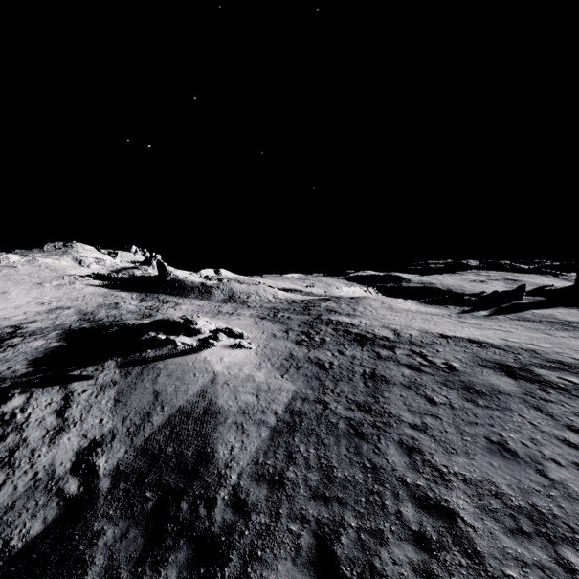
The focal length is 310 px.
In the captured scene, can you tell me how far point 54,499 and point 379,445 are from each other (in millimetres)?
9062

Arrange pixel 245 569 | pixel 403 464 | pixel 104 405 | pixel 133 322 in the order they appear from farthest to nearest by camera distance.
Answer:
pixel 133 322, pixel 104 405, pixel 403 464, pixel 245 569

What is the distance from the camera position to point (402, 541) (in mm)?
6176

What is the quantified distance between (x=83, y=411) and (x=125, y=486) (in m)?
4.36

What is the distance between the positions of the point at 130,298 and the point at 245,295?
52.0 ft

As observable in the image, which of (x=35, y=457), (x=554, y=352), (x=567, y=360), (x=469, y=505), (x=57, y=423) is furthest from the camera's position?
(x=554, y=352)

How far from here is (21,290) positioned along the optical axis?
3786 cm

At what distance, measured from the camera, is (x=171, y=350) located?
16597mm

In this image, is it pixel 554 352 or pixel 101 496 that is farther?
pixel 554 352

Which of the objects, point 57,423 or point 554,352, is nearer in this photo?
point 57,423

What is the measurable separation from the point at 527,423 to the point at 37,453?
50.5 feet

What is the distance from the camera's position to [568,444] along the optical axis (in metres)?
8.52

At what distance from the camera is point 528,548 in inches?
225

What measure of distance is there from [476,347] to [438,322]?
8.18 m

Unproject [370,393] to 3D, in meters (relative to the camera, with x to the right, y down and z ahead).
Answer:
(3.34, 4.29, 12.42)

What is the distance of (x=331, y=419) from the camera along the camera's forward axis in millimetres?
10685

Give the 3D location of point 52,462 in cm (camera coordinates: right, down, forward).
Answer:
(-708, 520, 925)

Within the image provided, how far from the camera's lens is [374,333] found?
21231mm

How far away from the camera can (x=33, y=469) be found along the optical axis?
29.4 ft

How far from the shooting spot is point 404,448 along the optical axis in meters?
8.91

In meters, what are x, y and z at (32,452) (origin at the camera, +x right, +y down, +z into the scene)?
(-7.88, 5.01, 9.50)

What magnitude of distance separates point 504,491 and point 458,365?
28.2 ft
